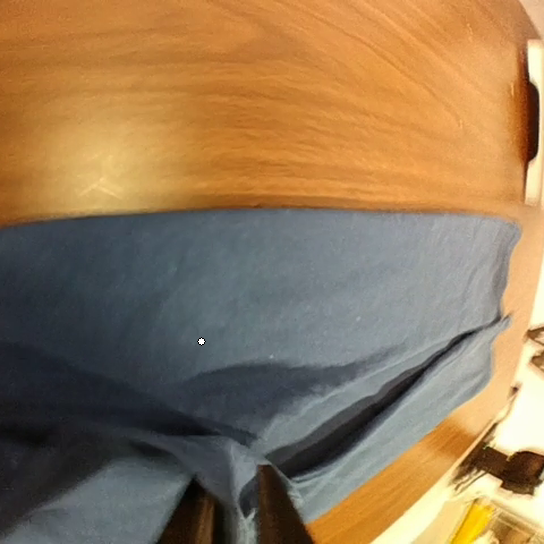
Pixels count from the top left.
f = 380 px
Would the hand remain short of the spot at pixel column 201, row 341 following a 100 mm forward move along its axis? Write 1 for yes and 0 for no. 0
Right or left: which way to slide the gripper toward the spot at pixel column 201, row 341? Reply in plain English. From what I can see, left.
